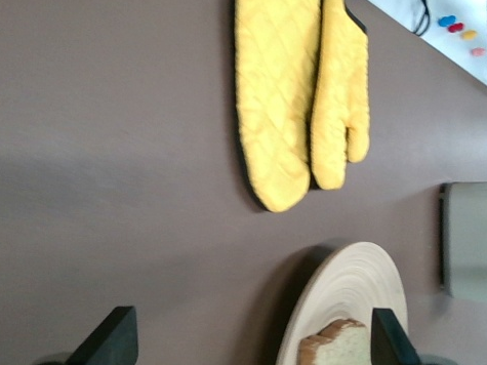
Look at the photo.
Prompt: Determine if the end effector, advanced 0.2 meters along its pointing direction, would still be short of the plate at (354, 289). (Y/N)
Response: Y.

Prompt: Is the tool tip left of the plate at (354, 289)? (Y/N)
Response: Y.

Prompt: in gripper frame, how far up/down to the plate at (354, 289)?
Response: Down by 0.096 meters.

